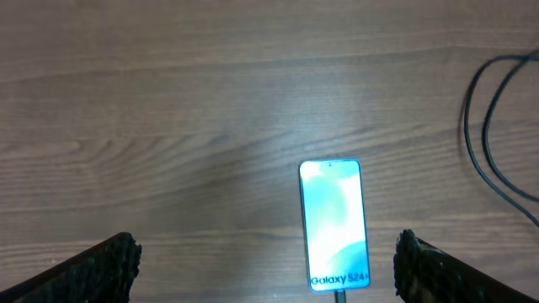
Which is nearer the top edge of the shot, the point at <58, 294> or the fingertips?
the fingertips
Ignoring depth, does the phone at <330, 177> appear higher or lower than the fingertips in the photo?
higher
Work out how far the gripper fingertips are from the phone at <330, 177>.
10.0 inches
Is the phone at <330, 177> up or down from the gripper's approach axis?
down
